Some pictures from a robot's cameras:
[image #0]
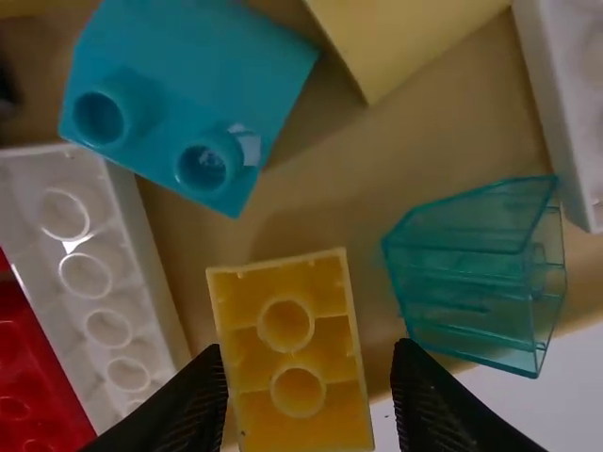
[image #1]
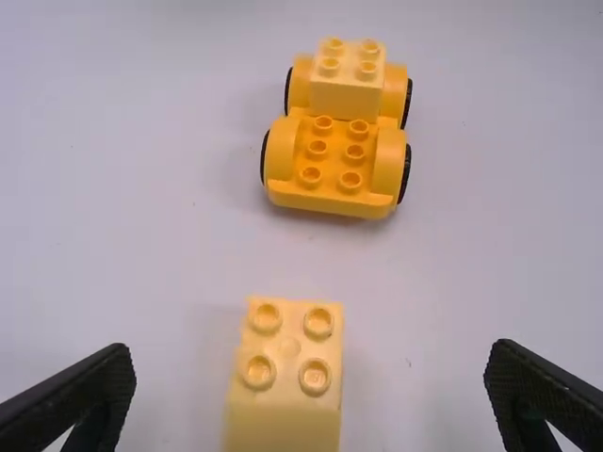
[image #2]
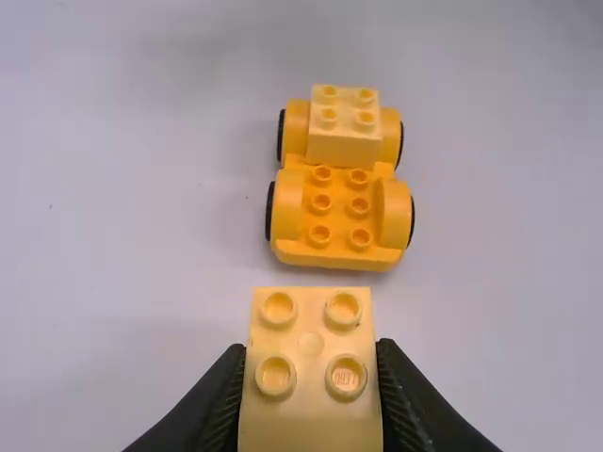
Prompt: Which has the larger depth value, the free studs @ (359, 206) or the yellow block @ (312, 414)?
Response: Checking the free studs @ (359, 206) against the yellow block @ (312, 414), the farther from the camera turns out to be the free studs.

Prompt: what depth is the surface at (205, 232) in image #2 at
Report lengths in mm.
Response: From the lens, the surface at (205, 232) in image #2 is about 169 millimetres away.

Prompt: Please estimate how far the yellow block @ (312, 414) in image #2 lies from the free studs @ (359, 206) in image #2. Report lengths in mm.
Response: In the real scene, the yellow block @ (312, 414) in image #2 and the free studs @ (359, 206) in image #2 are separated by 93 millimetres, point to point.

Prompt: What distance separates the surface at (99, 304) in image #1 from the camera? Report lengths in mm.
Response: The camera sees the surface at (99, 304) in image #1 at a depth of 139 millimetres.

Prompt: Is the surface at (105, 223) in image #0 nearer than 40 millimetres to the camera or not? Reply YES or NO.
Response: NO

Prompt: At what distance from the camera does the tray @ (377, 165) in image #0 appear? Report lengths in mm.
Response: The z-distance from the camera to the tray @ (377, 165) in image #0 is 89 millimetres.

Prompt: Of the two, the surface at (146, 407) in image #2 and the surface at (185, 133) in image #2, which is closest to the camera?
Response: When the surface at (146, 407) in image #2 and the surface at (185, 133) in image #2 are compared by distance to the camera, the closer is the surface at (146, 407) in image #2.

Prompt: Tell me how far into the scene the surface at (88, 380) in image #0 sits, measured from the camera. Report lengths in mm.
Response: The camera is separated from the surface at (88, 380) in image #0 by 101 millimetres.

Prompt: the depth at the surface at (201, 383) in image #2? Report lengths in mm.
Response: The depth of the surface at (201, 383) in image #2 is 70 millimetres.

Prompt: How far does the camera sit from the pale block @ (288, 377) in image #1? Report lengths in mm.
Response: From the lens, the pale block @ (288, 377) in image #1 is about 101 millimetres away.

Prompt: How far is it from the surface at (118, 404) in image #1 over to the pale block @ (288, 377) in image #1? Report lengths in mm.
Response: The estimated distance from the pale block @ (288, 377) in image #1 to the surface at (118, 404) in image #1 is 42 millimetres.

